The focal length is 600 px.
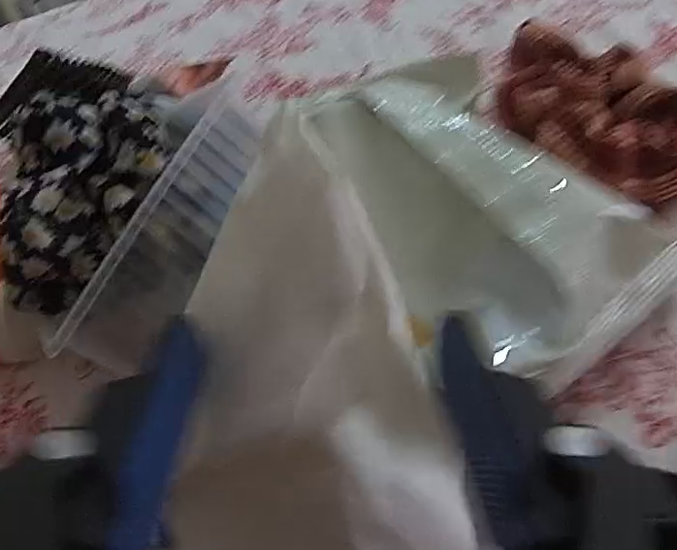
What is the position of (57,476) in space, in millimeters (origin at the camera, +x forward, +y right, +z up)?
(71, -37, -28)

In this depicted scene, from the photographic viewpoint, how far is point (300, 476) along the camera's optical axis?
12.0 centimetres

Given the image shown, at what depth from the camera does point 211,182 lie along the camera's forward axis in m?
0.155

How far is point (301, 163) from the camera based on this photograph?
11.0cm

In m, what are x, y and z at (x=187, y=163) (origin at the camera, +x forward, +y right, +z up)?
(0.149, -0.039, 0.028)

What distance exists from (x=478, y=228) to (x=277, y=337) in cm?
6.6

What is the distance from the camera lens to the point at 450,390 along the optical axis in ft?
0.342

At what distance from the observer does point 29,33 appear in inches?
16.77

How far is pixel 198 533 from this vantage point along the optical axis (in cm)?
12.8

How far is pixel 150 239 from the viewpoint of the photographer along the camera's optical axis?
0.478ft

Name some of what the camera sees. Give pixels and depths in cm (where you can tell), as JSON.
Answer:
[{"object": "clear ribbed plastic tray", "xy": [171, 235]}, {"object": "crumpled white paper napkin", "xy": [316, 332], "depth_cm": 11.0}, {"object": "crinkly clear plastic wrapper", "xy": [491, 177]}, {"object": "brown ruffled scrunchie", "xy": [607, 123], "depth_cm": 18.7}]

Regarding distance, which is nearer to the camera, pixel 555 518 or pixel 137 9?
pixel 555 518

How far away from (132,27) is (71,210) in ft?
0.919

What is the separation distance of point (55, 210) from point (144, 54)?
0.228 meters

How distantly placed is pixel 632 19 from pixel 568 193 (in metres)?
0.200

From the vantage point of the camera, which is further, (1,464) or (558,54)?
(558,54)

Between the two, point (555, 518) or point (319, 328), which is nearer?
point (555, 518)

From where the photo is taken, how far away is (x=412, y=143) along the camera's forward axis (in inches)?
6.43
